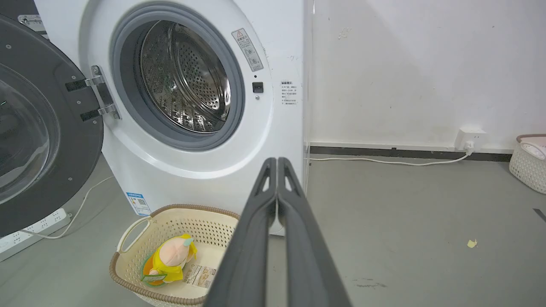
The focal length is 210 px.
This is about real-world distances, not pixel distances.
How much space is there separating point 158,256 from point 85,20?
0.558 metres

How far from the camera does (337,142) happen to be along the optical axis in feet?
3.348

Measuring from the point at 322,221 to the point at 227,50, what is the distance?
596 mm

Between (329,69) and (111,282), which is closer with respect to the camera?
(111,282)

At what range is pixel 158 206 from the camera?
69.5 centimetres

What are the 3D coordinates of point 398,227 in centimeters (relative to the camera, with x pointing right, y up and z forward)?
(40.9, -24.5, 67.2)

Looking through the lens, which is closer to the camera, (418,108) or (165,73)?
(165,73)

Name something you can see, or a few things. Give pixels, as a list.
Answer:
- pale power strip (26, 232)

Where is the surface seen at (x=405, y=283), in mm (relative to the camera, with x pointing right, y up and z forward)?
(342, -339, 526)

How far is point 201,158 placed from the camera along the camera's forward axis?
1.864 ft

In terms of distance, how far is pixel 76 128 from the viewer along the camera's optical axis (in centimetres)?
47.6

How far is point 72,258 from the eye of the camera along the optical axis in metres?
0.656

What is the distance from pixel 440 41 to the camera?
730mm

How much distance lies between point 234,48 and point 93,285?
29.52 inches

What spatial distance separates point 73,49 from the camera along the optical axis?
465 millimetres

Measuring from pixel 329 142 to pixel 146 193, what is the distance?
797 millimetres

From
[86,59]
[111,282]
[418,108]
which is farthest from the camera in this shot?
[418,108]

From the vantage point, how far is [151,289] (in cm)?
52.7
